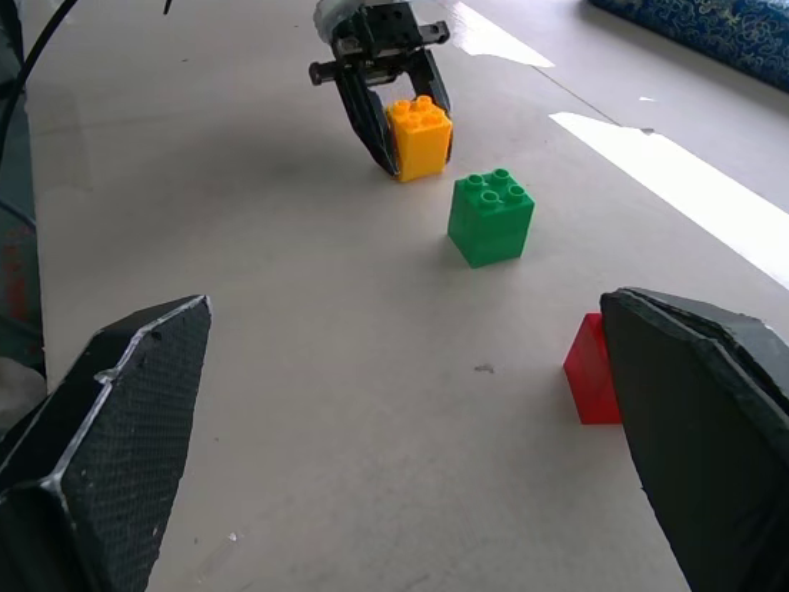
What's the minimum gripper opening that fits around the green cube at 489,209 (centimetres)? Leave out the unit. 4.2
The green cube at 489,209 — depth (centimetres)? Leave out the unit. 28.1
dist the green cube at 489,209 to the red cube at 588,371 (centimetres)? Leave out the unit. 9.2
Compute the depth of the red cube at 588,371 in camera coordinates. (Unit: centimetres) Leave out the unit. 22.9
